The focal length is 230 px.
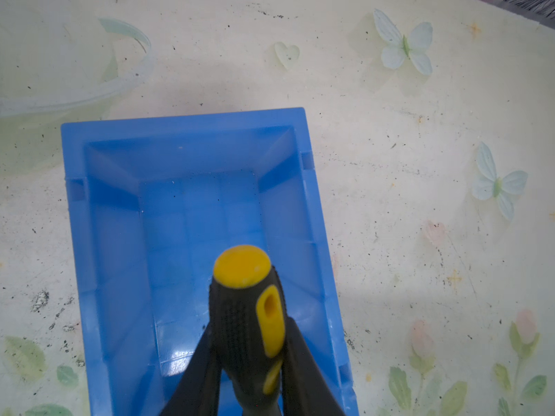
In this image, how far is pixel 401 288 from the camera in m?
0.323

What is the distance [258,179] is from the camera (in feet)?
0.859

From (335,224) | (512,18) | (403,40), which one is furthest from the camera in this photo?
(512,18)

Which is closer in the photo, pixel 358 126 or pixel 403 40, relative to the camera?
pixel 358 126

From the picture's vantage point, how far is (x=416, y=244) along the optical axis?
33.7 centimetres

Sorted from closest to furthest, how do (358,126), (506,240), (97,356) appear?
(97,356), (358,126), (506,240)

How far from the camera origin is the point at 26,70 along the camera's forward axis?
0.202 metres

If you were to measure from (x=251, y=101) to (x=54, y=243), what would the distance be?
0.806 ft

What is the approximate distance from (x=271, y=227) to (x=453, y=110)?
1.118 ft

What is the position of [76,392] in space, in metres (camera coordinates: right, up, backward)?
(-0.183, -0.158, -0.198)

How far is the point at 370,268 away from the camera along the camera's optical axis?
0.311m

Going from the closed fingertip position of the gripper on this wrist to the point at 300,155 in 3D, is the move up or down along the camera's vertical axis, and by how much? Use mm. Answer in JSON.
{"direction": "up", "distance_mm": 84}

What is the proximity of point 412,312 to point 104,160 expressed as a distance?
37.5cm

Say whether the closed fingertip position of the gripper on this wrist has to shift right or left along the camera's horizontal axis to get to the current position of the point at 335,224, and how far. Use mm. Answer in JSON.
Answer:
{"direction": "right", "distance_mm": 81}

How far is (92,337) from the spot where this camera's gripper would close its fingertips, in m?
0.098

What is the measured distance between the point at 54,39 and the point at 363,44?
0.373 metres

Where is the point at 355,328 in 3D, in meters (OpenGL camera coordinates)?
(0.092, -0.135, -0.297)

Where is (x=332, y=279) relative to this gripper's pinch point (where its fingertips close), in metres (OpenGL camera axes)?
(0.049, 0.001, -0.078)

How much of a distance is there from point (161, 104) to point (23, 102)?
12.8cm

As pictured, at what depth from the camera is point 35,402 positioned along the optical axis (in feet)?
0.617

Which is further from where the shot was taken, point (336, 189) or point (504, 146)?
point (504, 146)

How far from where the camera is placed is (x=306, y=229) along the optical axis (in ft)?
0.582

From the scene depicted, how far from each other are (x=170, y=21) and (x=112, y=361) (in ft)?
1.022

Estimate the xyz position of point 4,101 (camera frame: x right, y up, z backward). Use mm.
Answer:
(-263, 96, -194)

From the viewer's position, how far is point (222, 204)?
25.2 cm

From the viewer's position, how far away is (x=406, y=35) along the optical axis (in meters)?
0.363

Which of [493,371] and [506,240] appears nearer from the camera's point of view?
[493,371]
